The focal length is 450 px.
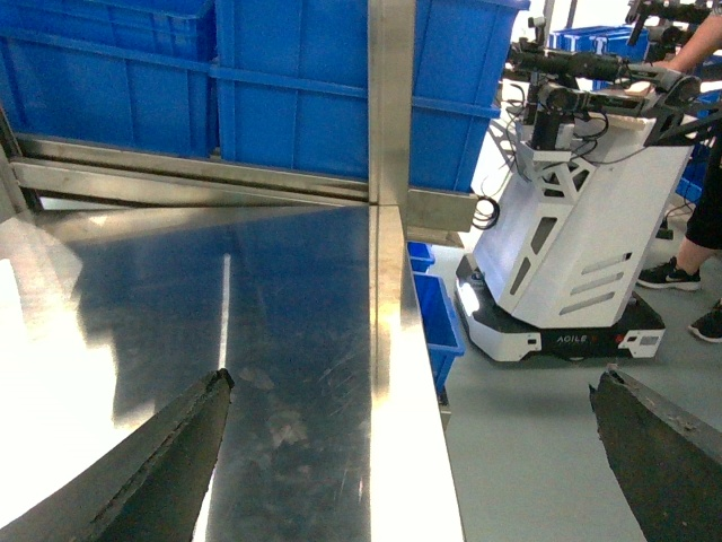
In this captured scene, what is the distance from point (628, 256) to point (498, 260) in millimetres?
405

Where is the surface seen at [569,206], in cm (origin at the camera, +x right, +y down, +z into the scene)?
(61.6, -23.0, 137.7)

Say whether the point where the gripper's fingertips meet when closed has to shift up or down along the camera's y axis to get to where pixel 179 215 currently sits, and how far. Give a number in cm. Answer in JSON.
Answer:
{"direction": "up", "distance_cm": 12.6}

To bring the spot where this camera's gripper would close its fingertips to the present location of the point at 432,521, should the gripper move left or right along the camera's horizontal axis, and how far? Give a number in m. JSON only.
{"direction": "right", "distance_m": 0.032}

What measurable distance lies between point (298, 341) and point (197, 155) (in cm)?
55.4

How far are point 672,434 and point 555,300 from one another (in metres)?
1.484

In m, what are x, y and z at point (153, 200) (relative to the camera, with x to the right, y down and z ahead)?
(-0.351, -0.133, 0.742)

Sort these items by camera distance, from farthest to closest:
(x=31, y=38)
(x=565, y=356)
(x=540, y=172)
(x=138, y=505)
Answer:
(x=565, y=356), (x=540, y=172), (x=31, y=38), (x=138, y=505)

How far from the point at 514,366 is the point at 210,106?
1.259m

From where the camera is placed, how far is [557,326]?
4.881 feet

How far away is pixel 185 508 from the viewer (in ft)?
0.279

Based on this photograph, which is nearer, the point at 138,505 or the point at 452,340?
the point at 138,505

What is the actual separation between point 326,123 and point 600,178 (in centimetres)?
94.7

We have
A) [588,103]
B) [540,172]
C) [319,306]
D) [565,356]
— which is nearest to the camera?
[319,306]

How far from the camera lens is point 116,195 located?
28.94 inches

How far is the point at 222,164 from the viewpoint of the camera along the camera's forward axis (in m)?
0.753

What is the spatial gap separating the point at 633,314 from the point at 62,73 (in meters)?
1.715

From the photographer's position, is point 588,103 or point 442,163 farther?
point 588,103

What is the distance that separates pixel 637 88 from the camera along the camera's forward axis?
112.3 centimetres

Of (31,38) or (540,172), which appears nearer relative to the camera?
(31,38)

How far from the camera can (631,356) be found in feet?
5.125

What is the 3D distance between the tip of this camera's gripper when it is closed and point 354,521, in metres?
0.223

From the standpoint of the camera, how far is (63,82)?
0.764m

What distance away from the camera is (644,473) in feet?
0.270

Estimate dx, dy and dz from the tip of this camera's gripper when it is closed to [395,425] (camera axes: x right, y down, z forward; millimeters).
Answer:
(13, 89, 249)

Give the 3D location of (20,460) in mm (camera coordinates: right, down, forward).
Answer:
(-245, 127, 320)

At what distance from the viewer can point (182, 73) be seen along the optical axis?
761 mm
